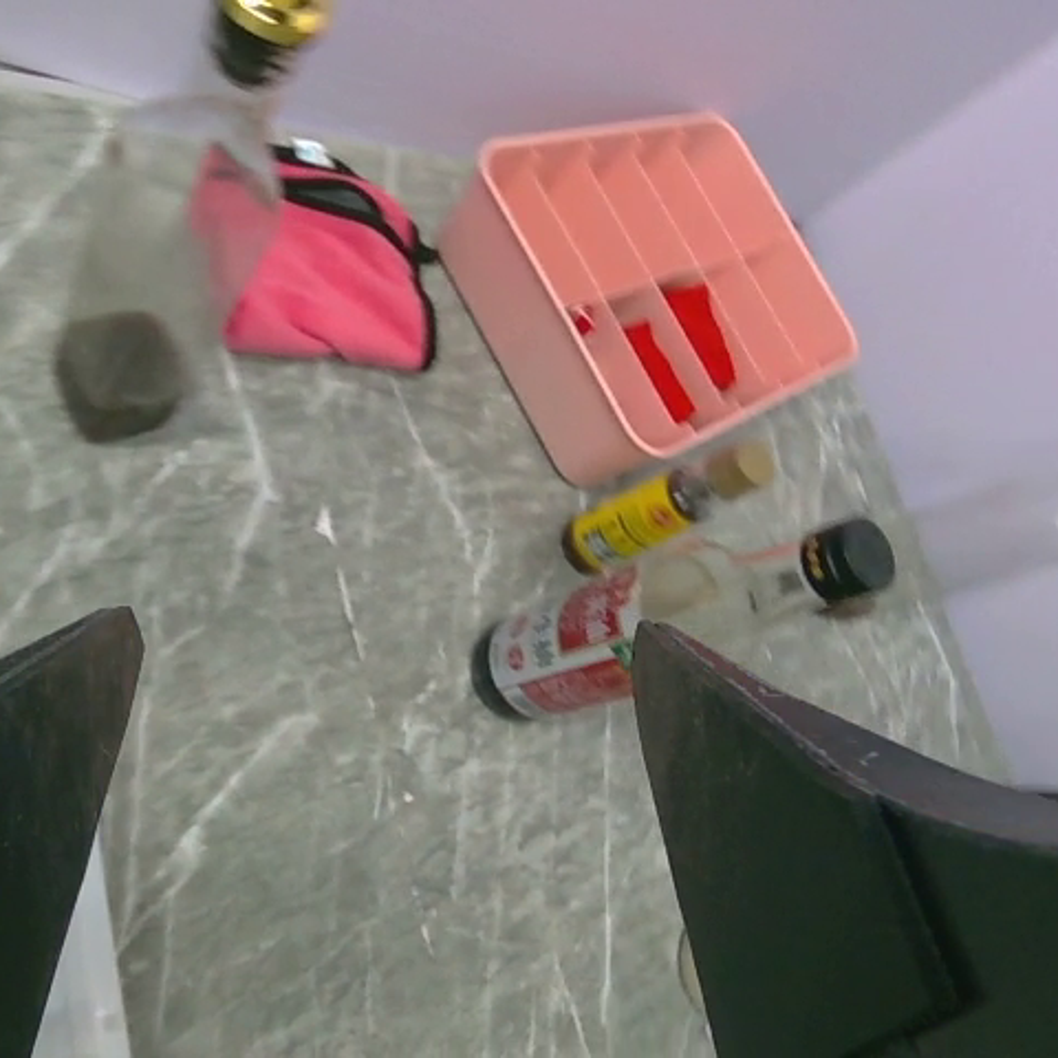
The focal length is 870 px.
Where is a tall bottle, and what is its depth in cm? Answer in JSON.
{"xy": [188, 181], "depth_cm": 30.3}
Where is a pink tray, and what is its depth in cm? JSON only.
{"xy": [600, 219], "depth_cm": 64.0}
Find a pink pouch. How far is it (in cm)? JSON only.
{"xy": [336, 287], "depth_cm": 54.4}
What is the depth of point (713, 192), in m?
0.731
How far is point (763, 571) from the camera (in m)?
0.366
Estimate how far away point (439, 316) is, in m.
0.605
